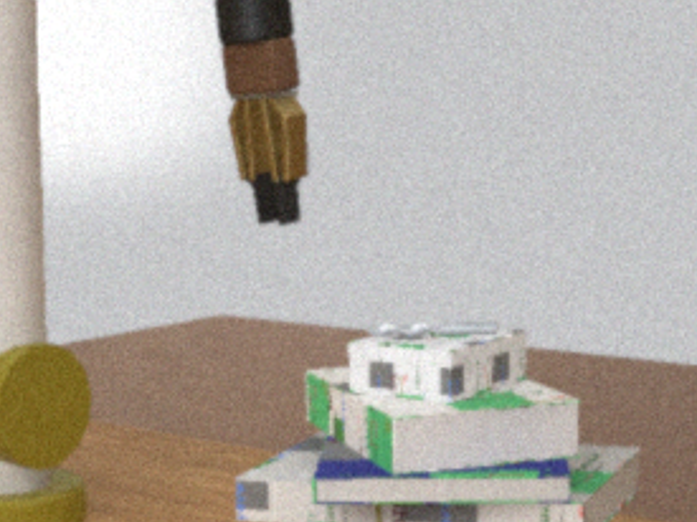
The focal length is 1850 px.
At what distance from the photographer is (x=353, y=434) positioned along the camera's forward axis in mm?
1205

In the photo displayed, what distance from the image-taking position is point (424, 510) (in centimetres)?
115.9

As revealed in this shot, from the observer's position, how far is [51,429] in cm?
153.0

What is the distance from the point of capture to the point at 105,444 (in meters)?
1.876

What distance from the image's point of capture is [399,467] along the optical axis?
1137 millimetres
